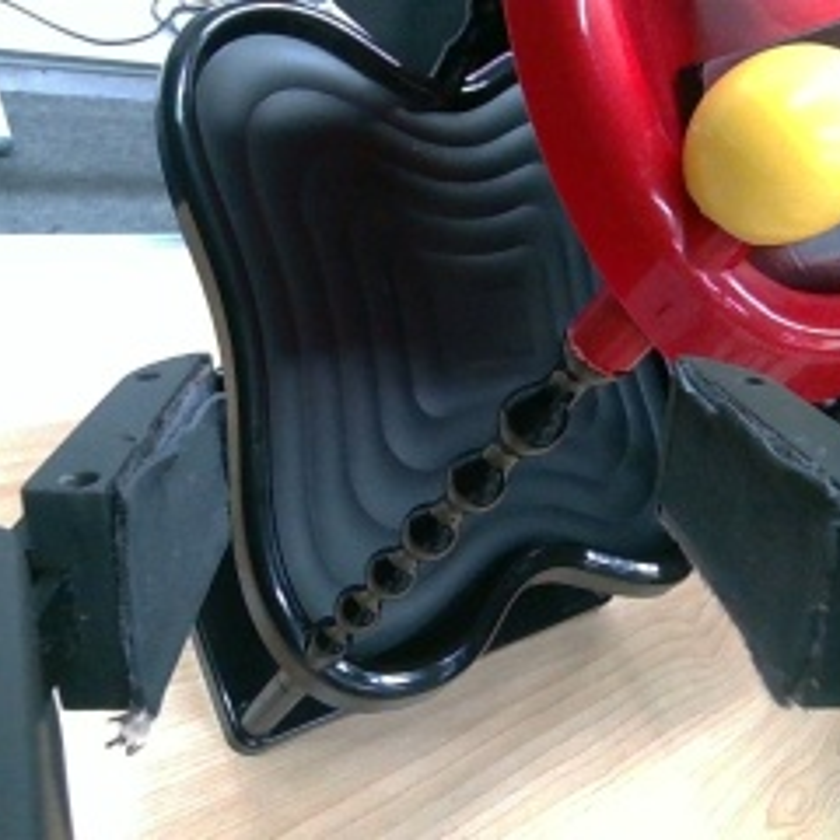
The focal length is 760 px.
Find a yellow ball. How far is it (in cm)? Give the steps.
Pixel: (789, 138)
Edges: (747, 59), (830, 225)
Apparent size = √((830 − 747)² + (225 − 59)²) = 186 px
Real size ≈ 3.0 cm
Distance = focal length × real size ÷ apparent size = 760 × 3.0 ÷ 186 = 12.3 cm
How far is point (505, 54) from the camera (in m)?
0.393
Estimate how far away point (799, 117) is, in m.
0.117
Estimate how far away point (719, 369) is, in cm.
10.0
